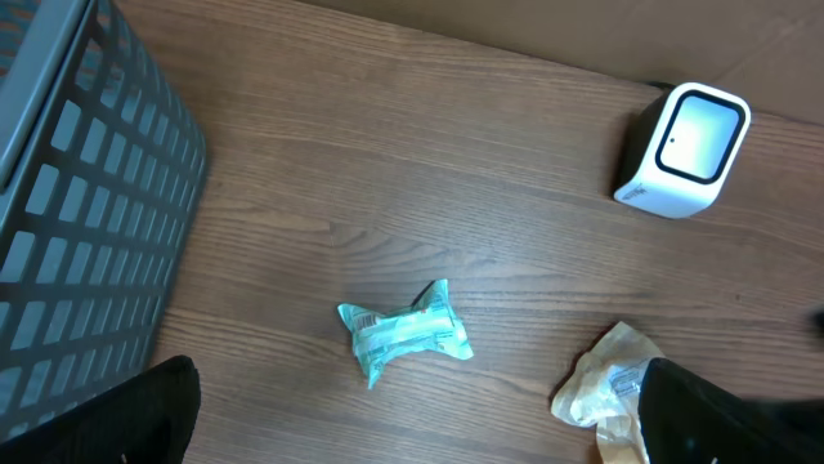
To align with the gripper, the white rounded barcode scanner must be shifted in the image frame to the left.
Horizontal move in the image needed to bring the white rounded barcode scanner to the packet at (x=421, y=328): left.
For the packet versus the white rounded barcode scanner in the camera frame, the vertical direction is down.
